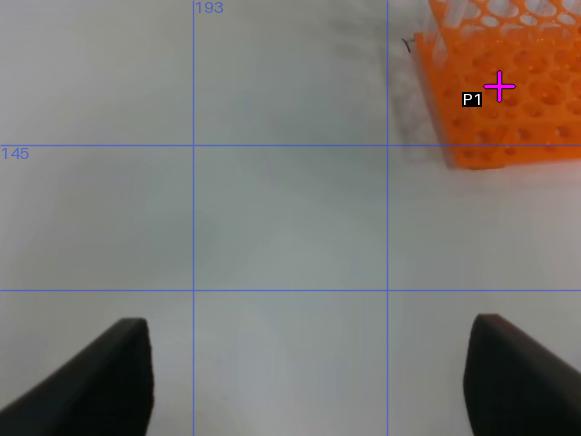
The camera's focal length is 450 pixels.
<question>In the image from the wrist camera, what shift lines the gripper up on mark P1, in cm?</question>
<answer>16.1 right / 3.5 up</answer>
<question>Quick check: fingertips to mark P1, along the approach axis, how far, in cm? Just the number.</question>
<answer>26.1</answer>
